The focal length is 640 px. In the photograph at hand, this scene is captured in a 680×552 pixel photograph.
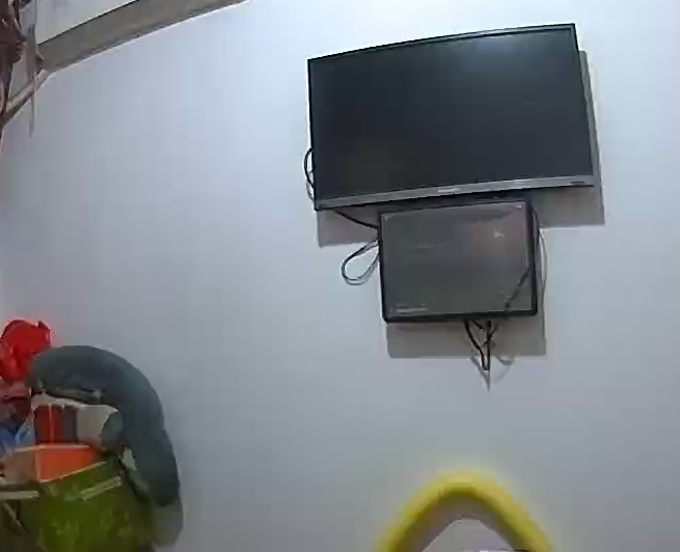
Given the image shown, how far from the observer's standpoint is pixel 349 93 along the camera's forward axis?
5.518 feet

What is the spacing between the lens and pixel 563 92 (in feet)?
4.89

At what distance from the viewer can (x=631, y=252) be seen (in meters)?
1.48

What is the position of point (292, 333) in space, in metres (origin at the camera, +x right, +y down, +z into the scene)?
(-0.133, 0.158, 1.786)

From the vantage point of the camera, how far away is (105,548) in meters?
1.66

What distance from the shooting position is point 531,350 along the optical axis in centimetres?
155.9

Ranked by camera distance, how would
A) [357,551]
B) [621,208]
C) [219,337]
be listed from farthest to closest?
[219,337] → [357,551] → [621,208]

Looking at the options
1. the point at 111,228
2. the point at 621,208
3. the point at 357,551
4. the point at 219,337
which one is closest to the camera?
the point at 621,208

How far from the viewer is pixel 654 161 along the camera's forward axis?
147.0cm

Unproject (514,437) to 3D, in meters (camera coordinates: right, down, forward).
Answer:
(0.445, 0.407, 1.563)

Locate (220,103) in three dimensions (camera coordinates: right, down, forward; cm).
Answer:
(-36.8, -53.7, 190.7)

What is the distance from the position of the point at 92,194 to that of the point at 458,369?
52.57 inches

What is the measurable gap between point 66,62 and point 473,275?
1.70 meters

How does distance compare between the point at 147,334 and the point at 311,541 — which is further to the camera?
the point at 147,334

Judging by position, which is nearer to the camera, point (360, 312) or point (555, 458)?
point (555, 458)

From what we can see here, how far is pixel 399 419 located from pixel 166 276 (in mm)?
835

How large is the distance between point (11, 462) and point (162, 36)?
1.41 m

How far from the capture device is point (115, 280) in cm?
200.8

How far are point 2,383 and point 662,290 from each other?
6.719 feet

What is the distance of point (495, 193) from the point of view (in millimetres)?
1567

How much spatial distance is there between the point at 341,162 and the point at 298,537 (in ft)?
3.48

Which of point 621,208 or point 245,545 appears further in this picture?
point 245,545

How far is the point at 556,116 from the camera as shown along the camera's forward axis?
1493 mm
